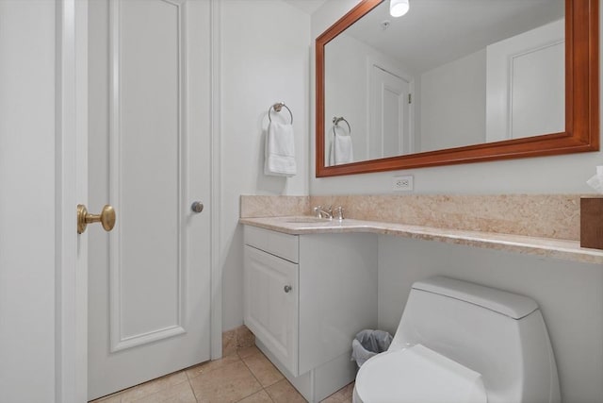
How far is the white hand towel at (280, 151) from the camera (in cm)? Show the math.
Edges: (280, 122), (279, 176)
Actual size ≈ 34.2 cm
Size in the image = √((280 - 279)² + (176 - 122)²) = 54 px
Focal length ≈ 260 px
Depth = focal length × actual size / size in the image = 260 × 34.2 / 54 = 164.7 cm
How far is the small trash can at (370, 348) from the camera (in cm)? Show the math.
Edges: (351, 358), (390, 333)
Actual size ≈ 23.3 cm
Size in the image = √((390 - 351)² + (358 - 333)²) = 46 px
Depth = focal length × actual size / size in the image = 260 × 23.3 / 46 = 131.7 cm
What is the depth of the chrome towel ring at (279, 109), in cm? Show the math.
Edges: (267, 114), (293, 114)
Actual size ≈ 16.9 cm
Size in the image = 293 - 267 = 26 px
Depth = focal length × actual size / size in the image = 260 × 16.9 / 26 = 169.0 cm
